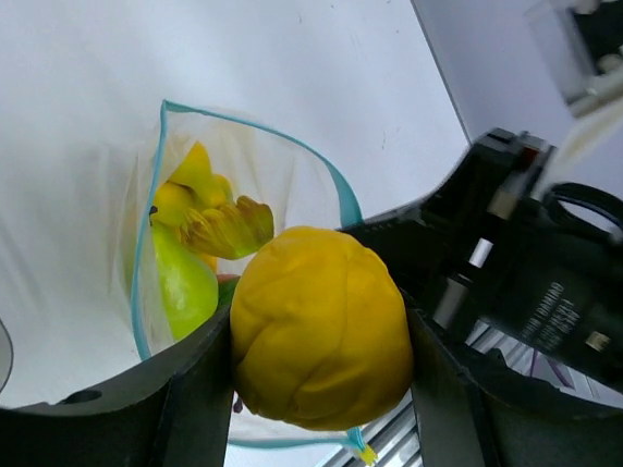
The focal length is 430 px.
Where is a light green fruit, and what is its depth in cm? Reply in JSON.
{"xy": [188, 282], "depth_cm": 28.5}
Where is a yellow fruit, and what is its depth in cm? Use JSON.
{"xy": [324, 351], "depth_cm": 11.4}
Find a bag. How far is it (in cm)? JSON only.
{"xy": [266, 163], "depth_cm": 46.7}
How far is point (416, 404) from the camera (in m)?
0.134
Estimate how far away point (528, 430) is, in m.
0.061
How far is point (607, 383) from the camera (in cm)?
17.1
